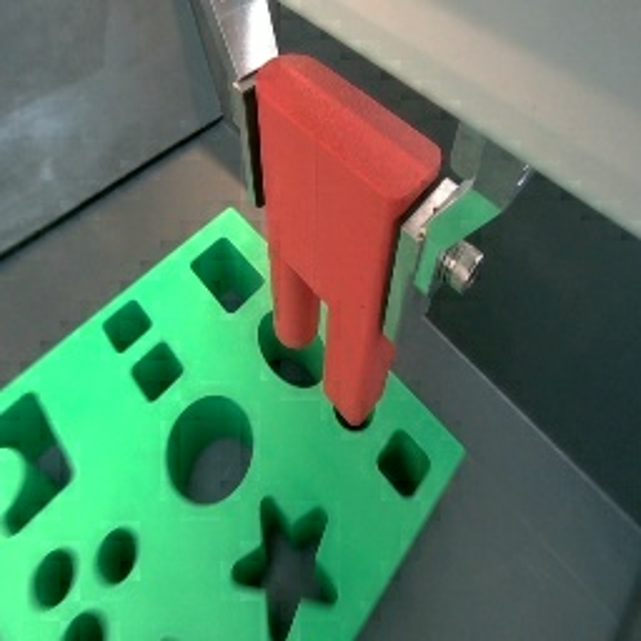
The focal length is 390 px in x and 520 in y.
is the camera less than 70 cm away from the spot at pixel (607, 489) yes
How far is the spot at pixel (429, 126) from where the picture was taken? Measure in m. 0.271 m, roughly.
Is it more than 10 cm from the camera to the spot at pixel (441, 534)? yes
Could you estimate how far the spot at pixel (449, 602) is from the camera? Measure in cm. That's 24.7 cm.
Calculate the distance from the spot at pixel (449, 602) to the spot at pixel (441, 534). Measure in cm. approx 3.1 cm
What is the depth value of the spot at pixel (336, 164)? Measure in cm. The camera is 10.9 cm from the spot at pixel (336, 164).
